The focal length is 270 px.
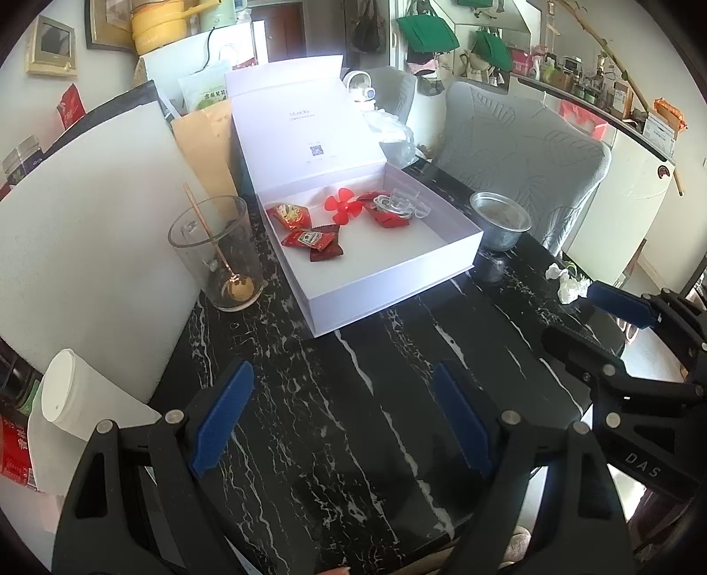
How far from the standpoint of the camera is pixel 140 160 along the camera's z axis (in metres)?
0.220

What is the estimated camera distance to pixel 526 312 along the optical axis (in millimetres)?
279

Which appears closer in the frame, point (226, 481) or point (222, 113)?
point (226, 481)

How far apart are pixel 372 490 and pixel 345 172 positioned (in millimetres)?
417

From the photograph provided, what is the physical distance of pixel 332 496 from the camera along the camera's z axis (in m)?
0.169

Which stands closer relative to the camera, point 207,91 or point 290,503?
point 290,503

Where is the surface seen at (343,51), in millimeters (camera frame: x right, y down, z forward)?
(-15, -2617, 2211)

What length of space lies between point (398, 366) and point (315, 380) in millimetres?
80

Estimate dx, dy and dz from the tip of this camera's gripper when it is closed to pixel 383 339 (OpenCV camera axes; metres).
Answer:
(0.040, 0.021, 0.139)

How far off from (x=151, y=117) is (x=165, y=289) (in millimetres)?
230

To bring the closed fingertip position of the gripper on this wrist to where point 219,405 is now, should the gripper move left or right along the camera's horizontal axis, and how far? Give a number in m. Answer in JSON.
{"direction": "left", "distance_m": 0.042}

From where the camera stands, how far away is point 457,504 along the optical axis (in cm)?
15.4

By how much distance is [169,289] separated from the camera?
0.265m

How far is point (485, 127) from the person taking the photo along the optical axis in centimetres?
50.9

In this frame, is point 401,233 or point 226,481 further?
point 401,233

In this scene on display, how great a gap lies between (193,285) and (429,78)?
227.1 cm

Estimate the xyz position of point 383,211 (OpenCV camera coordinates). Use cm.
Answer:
(5.4, -10.0, 36.0)

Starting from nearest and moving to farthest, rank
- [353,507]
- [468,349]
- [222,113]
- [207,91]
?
[353,507], [468,349], [222,113], [207,91]

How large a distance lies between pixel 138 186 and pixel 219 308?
0.174 metres

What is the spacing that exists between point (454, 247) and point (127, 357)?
0.362 meters

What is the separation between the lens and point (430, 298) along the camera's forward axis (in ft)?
0.989

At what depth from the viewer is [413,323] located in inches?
11.04

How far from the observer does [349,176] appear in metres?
0.415

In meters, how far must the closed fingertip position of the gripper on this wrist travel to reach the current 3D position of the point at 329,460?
0.128

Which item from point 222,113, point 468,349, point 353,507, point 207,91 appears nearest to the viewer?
point 353,507

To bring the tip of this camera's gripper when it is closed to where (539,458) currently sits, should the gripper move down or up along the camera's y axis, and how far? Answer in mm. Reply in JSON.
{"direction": "down", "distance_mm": 17}

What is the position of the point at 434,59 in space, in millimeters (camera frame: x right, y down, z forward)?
(685, -1708, 1448)
